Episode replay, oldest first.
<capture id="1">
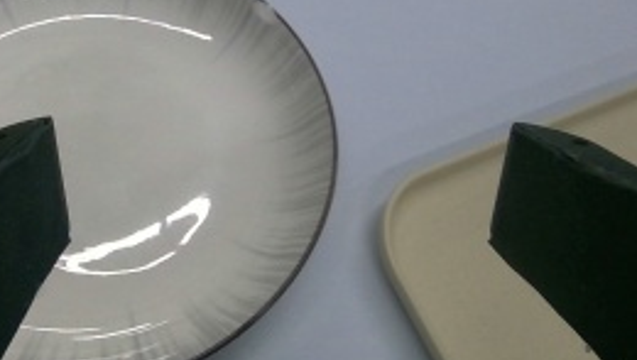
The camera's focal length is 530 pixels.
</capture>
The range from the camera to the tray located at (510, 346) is 215 mm.
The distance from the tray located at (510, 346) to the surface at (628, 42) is 199 mm.
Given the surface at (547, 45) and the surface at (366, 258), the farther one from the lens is the surface at (547, 45).
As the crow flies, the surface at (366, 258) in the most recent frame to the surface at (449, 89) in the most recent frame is 101 mm.
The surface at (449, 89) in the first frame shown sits 268 mm from the camera.
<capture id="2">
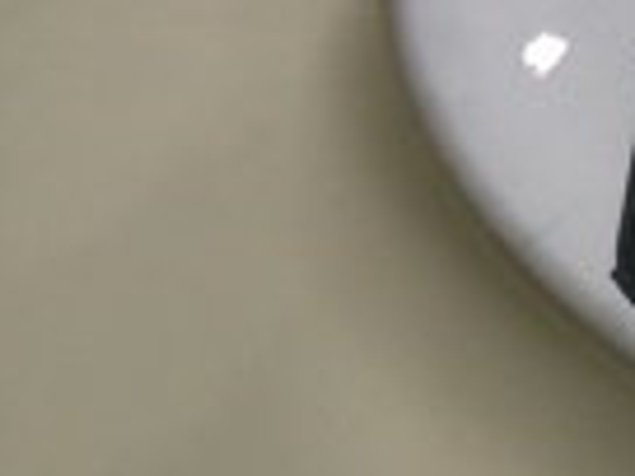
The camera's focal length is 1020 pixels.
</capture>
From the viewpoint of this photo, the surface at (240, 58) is 219 mm away.
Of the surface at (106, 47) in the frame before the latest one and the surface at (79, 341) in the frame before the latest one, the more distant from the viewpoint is the surface at (106, 47) in the frame before the latest one.
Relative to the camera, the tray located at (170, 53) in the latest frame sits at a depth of 215 mm.
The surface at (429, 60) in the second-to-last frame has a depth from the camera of 273 mm.
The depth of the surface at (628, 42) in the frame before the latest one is 318 mm.
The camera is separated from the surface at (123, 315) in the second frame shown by 189 mm.
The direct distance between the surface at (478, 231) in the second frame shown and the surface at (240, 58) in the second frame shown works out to 63 mm.
